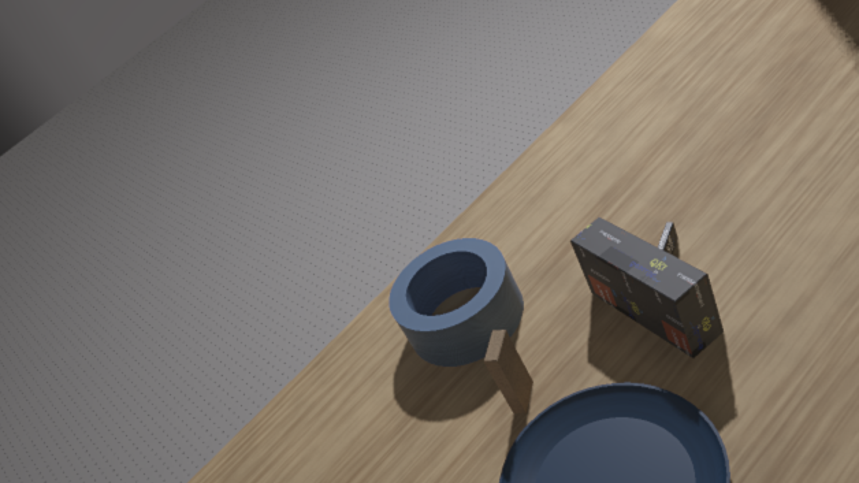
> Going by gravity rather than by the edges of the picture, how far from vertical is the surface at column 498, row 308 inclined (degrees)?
0
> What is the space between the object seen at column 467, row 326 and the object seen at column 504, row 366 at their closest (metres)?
0.05
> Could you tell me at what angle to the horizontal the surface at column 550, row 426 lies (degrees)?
25
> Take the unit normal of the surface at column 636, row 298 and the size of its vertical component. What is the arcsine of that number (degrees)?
0
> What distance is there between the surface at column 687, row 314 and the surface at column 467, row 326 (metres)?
0.18
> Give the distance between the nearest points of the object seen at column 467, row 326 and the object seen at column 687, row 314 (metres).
0.06
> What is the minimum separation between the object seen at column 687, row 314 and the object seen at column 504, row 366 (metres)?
0.09
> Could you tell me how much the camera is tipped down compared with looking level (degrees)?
36
